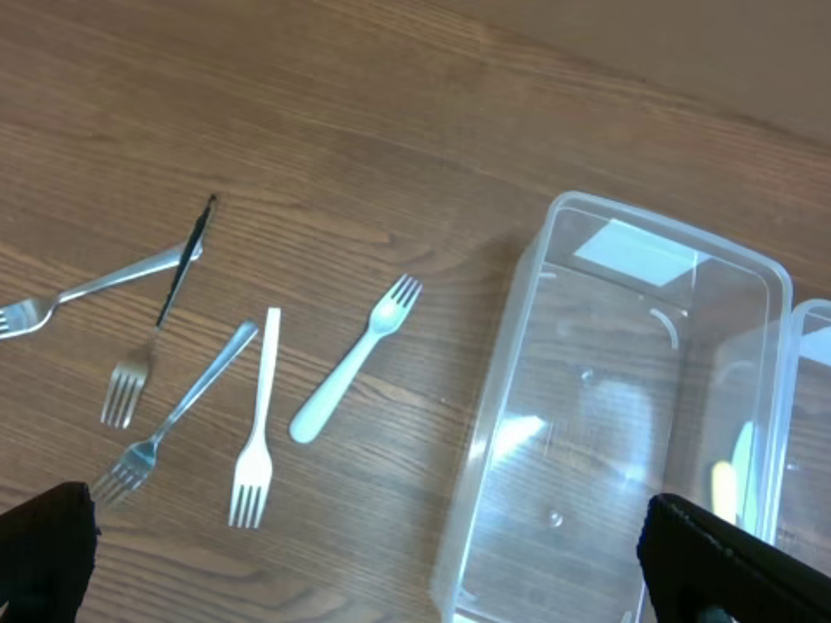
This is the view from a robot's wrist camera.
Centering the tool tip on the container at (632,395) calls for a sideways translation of 8.7in right.
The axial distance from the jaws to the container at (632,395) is 12.7in.
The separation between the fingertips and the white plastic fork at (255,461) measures 13.8in.
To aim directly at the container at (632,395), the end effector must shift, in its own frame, down.
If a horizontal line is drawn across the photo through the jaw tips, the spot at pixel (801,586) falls below it.
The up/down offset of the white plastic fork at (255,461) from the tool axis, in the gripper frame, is 8.5in down.
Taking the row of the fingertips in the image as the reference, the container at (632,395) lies above it.
